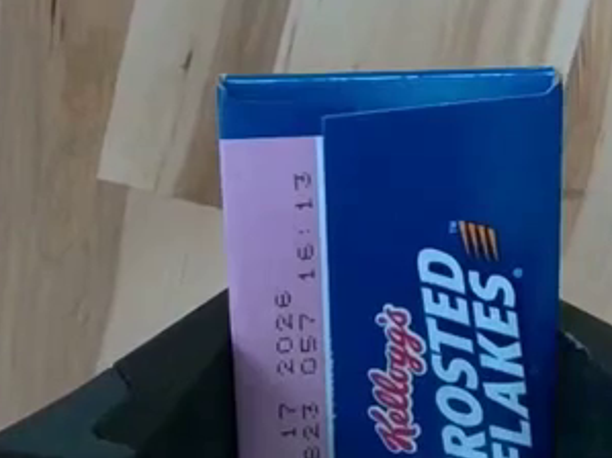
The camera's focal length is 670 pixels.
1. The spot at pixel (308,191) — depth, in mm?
Estimated at 80 mm.
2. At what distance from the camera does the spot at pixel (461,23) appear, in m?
0.196 m.
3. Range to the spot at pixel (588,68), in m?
That's 0.199 m.
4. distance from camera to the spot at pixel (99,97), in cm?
Maybe 19.7 cm.
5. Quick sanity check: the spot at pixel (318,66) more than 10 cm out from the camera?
Yes.
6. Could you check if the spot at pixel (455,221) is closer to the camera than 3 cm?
No.
